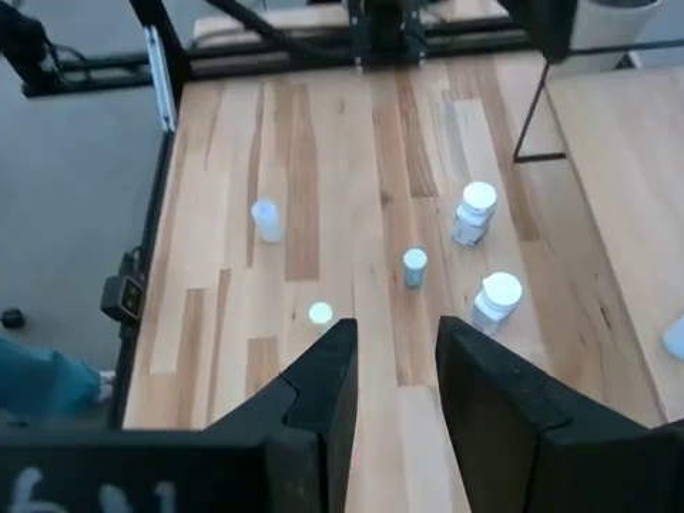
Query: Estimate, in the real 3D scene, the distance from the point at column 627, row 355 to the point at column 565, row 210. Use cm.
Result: approximately 20.8 centimetres
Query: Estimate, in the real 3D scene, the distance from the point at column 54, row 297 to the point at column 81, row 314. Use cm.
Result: approximately 14.2 centimetres
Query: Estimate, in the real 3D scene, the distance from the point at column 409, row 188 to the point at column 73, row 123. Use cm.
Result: approximately 204.8 centimetres
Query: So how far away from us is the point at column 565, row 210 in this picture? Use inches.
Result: approximately 24.5 inches
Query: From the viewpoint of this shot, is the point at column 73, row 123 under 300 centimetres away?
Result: yes
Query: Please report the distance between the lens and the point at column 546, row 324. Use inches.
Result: approximately 21.5 inches
